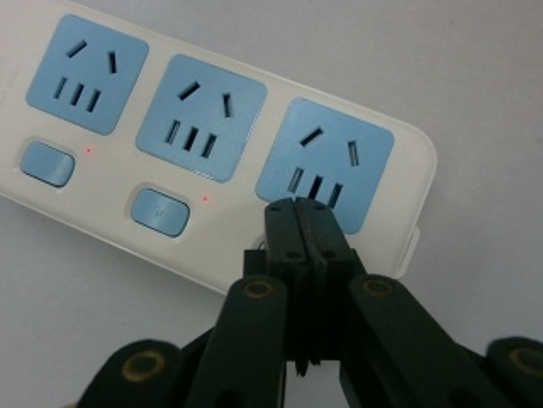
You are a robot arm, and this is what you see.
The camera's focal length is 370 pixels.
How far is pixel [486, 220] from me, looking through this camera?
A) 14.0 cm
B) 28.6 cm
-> A
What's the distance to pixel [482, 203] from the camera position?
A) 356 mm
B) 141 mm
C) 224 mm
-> B
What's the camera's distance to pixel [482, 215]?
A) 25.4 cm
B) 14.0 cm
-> B
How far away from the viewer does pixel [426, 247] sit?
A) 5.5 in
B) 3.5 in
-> A
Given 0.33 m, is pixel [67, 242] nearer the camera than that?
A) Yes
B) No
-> A
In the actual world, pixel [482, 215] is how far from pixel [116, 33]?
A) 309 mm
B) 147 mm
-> B
